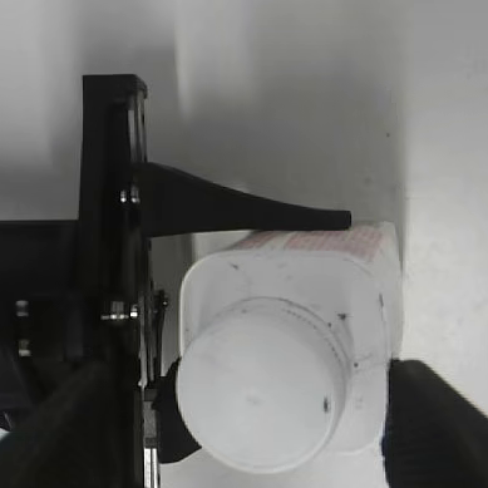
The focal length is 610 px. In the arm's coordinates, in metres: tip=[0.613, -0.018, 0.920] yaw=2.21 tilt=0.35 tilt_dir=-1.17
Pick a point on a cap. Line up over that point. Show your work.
Cap: at (256, 392)
Spot straight below the gripper: (270, 374)
Offset right in the picture ≈ -0.003 m
Offset up in the picture ≈ -0.004 m
Picture right, in the arm's axes = (cos(yaw), sin(yaw)) = (cos(2.21), sin(2.21)) = (-0.597, 0.803)
Picture up, in the arm's axes = (-sin(yaw), cos(yaw)) = (-0.803, -0.597)
Move = offset right · picture right + offset up · picture up = -0.003 · (-0.597, 0.803) + (-0.004) · (-0.803, -0.597) = (0.005, 0.000) m
Target = tip + move = (0.613, -0.018) + (0.005, 0.000) = (0.618, -0.018) m
Distance to move = √(0.005² + 0.000²) = 0.005 m
Lined up already (within 0.02 m)? 0.005 < 0.02, so yes
